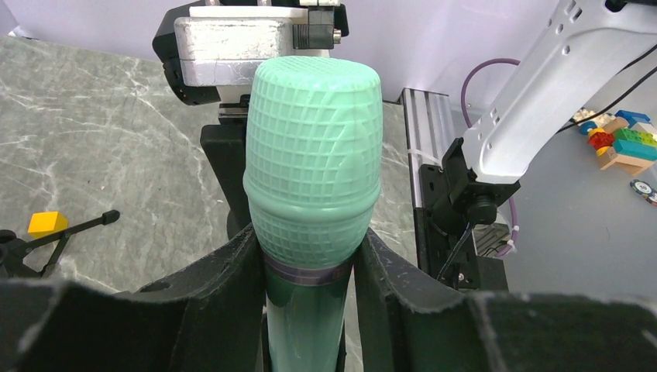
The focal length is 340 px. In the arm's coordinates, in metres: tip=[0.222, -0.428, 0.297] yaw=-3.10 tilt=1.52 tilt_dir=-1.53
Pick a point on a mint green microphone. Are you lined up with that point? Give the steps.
Mint green microphone: at (313, 147)
Going straight down, the gripper lands at: (314, 227)
Offset right in the image ~ -0.008 m
Offset up in the image ~ -0.016 m (measured in the arm's xy plane; from this camera angle, the point appears above the landing spot)
Image right, in the arm's axes = (cos(yaw), sin(yaw)) = (cos(-3.10), sin(-3.10)) = (-0.999, -0.042)
Image up, in the arm's axes = (-sin(yaw), cos(yaw)) = (0.042, -0.999)
Move = offset right * image right + offset up * image up = -0.008 * (-0.999, -0.042) + (-0.016) * (0.042, -0.999) = (0.007, 0.016) m
New position = tip + move = (0.222, -0.428) + (0.007, 0.016) = (0.229, -0.412) m
Length of the move = sqrt(0.007**2 + 0.016**2) = 0.017 m
Lined up (within 0.02 m)? 0.017 < 0.02, so yes
